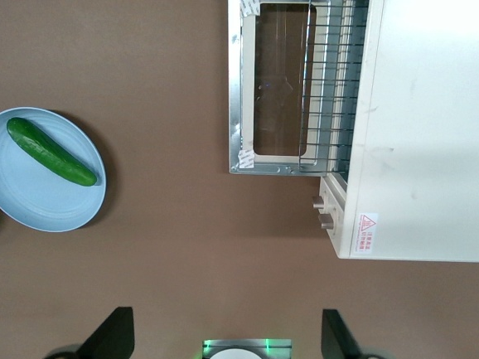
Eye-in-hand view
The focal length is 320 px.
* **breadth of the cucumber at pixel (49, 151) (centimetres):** 4
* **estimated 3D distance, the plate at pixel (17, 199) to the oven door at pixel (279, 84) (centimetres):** 52
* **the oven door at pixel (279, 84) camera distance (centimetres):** 53
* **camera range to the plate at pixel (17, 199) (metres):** 0.59
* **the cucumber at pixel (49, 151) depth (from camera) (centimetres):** 53
